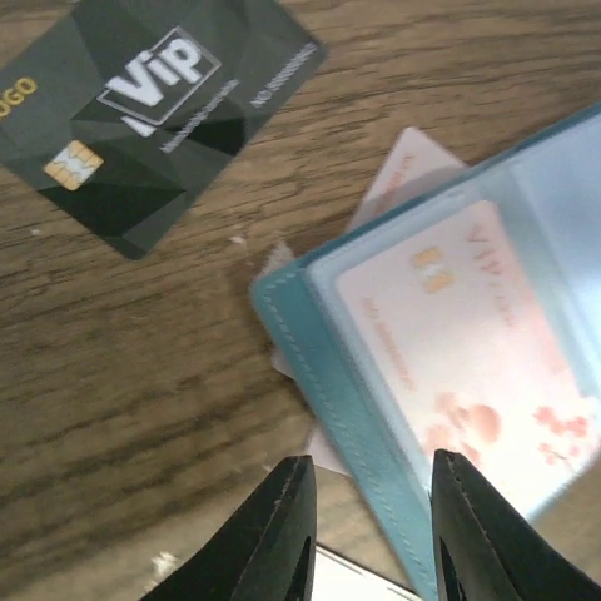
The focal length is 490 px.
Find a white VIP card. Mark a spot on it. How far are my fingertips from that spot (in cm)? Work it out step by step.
Where the fingertips would meet: at (375, 483), depth ≈ 9.5 cm
White VIP card: at (443, 307), depth ≈ 13.6 cm
Ahead = object depth - fingertip depth = 13.6 - 9.5 = 4.1 cm
Right of the fingertips ≈ 1.9 cm
Down from the fingertips ≈ -3.4 cm
Distance = sqrt(ahead^2 + right^2 + down^2) = sqrt(4.1^2 + 1.9^2 + (-3.4)^2) = 5.7 cm
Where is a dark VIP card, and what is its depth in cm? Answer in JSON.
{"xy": [132, 103], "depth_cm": 12.8}
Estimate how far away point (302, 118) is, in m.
0.14
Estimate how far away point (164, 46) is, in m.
0.13
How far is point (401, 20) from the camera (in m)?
0.16
